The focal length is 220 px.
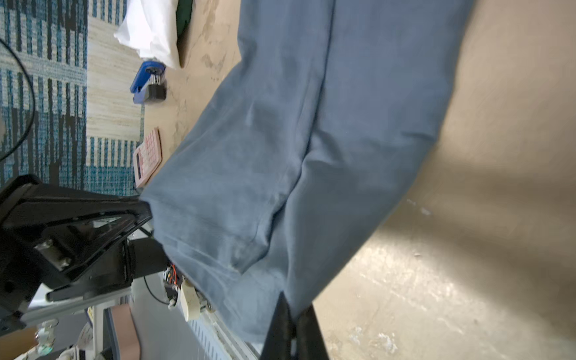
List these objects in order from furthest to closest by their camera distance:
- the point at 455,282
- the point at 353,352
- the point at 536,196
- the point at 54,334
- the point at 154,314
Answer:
the point at 54,334
the point at 154,314
the point at 353,352
the point at 455,282
the point at 536,196

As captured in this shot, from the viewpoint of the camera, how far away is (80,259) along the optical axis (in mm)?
182

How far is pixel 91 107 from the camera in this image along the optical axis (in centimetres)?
54.1

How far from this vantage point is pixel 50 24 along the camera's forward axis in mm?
468

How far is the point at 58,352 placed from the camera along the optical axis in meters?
0.956

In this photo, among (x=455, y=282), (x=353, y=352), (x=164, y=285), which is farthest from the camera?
(x=164, y=285)

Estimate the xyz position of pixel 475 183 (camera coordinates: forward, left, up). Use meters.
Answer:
(0.116, -0.100, -0.002)

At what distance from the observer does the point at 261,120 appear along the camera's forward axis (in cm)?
19.2

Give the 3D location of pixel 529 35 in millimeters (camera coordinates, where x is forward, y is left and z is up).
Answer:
(101, -113, 63)

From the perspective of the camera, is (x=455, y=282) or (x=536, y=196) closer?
(x=536, y=196)

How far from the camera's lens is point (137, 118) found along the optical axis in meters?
0.612

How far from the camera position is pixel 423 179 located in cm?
13.3

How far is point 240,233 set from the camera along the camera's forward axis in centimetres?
16.9

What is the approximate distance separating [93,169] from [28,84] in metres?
0.197

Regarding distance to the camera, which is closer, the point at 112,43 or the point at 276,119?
the point at 276,119

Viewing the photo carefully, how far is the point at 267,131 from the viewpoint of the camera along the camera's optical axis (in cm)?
18.5

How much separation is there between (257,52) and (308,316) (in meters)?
0.218

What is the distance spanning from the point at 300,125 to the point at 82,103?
0.629 metres

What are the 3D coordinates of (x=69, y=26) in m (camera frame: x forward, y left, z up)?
(0.486, 0.473, 0.311)

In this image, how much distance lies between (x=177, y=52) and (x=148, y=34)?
0.078 meters

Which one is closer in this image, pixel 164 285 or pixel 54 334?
pixel 164 285

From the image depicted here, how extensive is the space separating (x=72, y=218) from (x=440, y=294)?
9.94 inches

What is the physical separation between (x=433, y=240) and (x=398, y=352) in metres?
0.076
